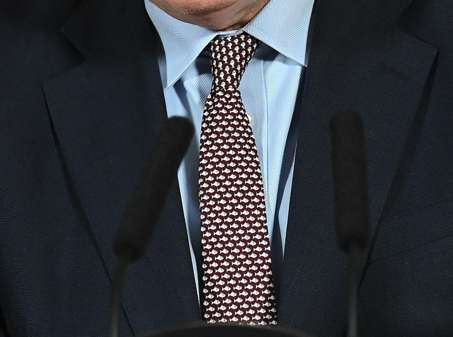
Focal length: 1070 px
Q: Guess how far the necktie knot is from the lens. No need to be exact.
A: Around 116 cm.
Q: Can you see whether the microphone foam windscreen at 153,188 or the maroon necktie is farther from the camera?
A: The maroon necktie.
Q: How far does the surface at 191,66 lie from the point of view of this shot? No need to be exact.
A: Around 119 cm.
Q: Depth to the surface at 27,247, please. No need to be exact.
A: Around 114 cm.
Q: Can you tell how far the surface at 0,112 is from the camera? No need to be exact.
A: Around 120 cm.
Q: How far apart, point to point, are the maroon necktie at 234,198 and the necktie knot at 231,57? No need to be exact.
A: Around 16 cm.
